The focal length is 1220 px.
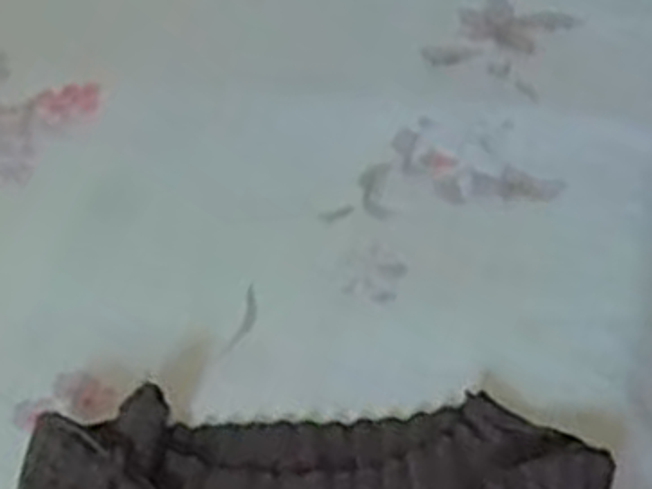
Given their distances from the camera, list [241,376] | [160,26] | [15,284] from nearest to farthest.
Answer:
[241,376] < [15,284] < [160,26]

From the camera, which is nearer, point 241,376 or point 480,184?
point 241,376

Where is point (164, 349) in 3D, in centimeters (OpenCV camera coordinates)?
(-7.2, 4.7, 56.6)

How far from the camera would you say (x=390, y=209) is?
61.3 cm

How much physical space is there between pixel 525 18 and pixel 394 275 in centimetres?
20.0

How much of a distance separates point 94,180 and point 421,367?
21.5 cm

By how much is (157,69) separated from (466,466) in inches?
12.44

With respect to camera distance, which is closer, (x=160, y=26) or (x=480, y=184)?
(x=480, y=184)

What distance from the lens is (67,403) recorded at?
1.812ft

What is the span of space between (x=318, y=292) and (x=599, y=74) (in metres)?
0.201

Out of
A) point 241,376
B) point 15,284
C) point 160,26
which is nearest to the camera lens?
point 241,376

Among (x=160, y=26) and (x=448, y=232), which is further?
(x=160, y=26)

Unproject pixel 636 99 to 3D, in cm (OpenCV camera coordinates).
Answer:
(16.3, -7.6, 62.9)

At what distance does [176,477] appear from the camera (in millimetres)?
511

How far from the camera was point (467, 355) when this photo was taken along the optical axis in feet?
1.764

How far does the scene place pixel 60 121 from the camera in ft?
2.256

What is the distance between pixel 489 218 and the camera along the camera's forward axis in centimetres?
59.9

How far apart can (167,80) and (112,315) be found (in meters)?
0.164

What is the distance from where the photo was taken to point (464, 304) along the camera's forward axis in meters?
0.560

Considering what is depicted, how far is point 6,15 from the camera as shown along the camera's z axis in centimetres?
75.9

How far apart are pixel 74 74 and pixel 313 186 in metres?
0.168

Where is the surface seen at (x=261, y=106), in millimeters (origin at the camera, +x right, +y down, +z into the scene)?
(-34, -74, 667)

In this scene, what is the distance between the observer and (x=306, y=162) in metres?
0.644
